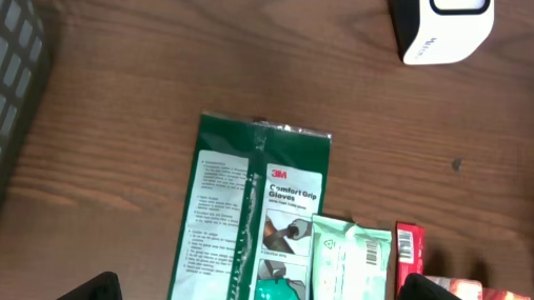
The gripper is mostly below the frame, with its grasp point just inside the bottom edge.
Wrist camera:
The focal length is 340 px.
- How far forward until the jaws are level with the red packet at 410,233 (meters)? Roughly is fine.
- 0.22 metres ahead.
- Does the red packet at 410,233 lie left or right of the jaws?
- Pretty sure it's right.
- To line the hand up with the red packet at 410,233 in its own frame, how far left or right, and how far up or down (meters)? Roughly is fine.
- You'd move 0.16 metres right and 0.14 metres down.
